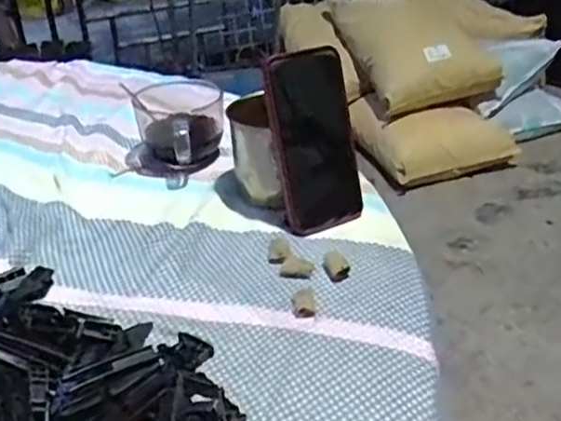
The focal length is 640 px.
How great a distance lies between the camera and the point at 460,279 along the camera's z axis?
6.148 feet

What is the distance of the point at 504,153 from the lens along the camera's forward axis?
7.798 ft

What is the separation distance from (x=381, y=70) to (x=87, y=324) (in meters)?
2.206

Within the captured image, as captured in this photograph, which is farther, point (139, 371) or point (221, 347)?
point (221, 347)

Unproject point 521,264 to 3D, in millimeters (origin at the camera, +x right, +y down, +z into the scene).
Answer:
(700, 158, 1850)

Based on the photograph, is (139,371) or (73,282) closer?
(139,371)

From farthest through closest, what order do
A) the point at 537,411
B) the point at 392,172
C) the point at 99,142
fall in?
the point at 392,172, the point at 537,411, the point at 99,142

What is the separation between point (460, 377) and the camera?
1.551 m

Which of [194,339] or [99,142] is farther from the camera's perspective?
[99,142]

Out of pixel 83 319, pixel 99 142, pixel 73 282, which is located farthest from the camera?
pixel 99 142

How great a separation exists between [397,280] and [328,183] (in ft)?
0.385

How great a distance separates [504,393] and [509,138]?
3.801ft

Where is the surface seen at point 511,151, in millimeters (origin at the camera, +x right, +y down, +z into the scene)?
(853, -218, 2356)

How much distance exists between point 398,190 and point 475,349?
0.888 meters

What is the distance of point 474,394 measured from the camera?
4.890 feet

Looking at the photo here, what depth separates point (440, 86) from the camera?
2.415 m

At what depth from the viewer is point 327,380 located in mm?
438

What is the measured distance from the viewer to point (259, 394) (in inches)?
16.77

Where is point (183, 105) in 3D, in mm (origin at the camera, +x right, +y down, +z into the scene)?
(-117, -126, 772)

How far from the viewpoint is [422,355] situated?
45.1 cm

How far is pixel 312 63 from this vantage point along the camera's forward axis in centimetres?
55.8

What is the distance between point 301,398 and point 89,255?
24.2 cm

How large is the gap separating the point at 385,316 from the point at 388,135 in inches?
77.85
